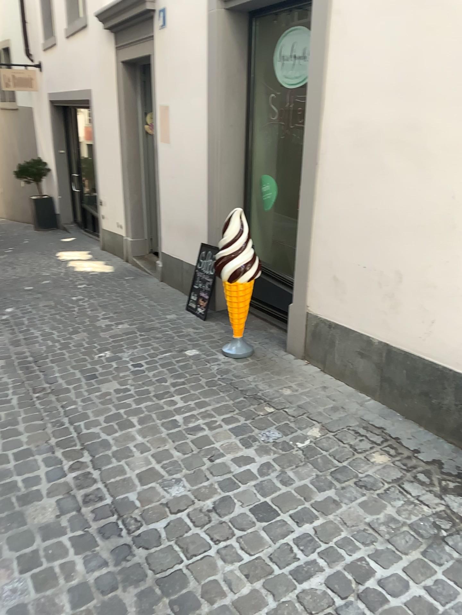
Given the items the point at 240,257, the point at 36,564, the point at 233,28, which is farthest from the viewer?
the point at 233,28

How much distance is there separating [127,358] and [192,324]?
767 mm

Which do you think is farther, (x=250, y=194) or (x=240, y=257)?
(x=250, y=194)

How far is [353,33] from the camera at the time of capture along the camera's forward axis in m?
2.46

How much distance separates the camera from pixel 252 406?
2701 mm

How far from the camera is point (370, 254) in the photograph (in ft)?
8.44

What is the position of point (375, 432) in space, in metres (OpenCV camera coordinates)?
(0.67, 0.59, 2.39)

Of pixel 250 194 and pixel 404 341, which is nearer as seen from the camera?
pixel 404 341

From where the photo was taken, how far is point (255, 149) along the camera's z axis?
412cm

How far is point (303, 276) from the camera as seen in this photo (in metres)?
3.13

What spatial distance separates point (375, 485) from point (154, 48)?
4.42m

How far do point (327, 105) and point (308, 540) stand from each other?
2.09 metres

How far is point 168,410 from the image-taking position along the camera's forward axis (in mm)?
2674

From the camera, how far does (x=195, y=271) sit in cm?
432

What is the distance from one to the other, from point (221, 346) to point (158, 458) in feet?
4.46

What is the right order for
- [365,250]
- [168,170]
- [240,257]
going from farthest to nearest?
1. [168,170]
2. [240,257]
3. [365,250]

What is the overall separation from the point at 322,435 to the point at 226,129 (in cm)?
250

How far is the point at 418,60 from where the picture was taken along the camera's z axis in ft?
7.03

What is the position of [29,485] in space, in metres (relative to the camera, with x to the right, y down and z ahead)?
(-0.83, 0.74, 2.11)

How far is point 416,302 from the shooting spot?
2346 mm

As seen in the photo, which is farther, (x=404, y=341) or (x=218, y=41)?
(x=218, y=41)

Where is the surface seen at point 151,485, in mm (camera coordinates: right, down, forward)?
(-328, 735, 2096)

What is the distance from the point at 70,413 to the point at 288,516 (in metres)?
1.33
